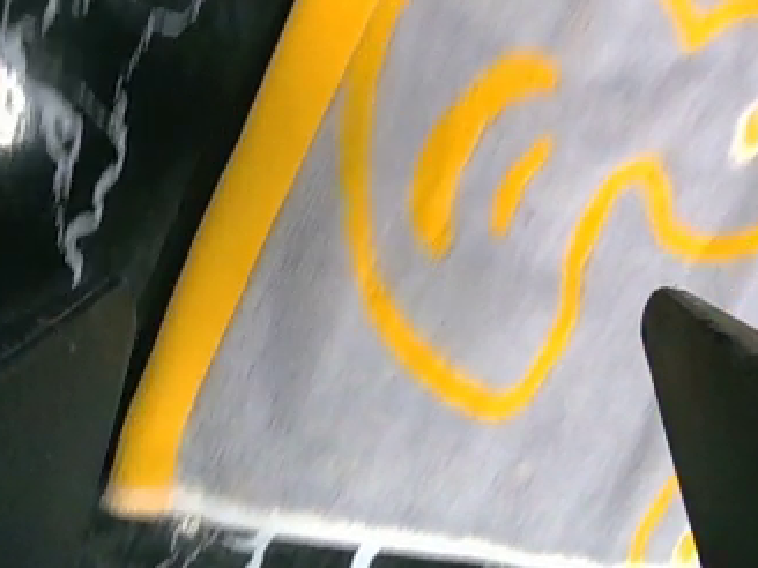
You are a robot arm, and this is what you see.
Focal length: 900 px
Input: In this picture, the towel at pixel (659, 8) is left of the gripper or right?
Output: right
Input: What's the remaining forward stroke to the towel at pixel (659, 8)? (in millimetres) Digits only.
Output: 101
